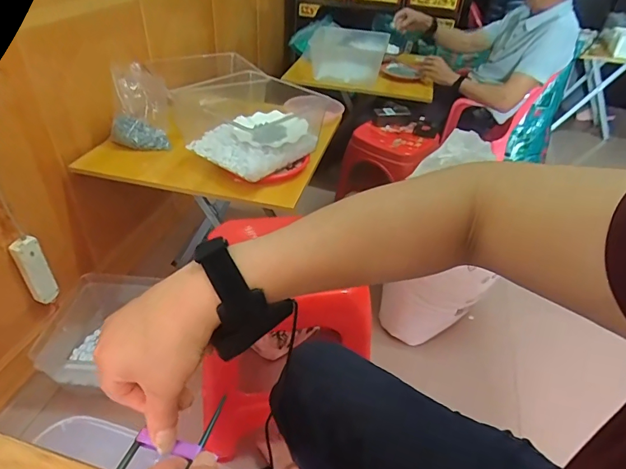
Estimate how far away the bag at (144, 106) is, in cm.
114.2
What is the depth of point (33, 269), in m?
1.046
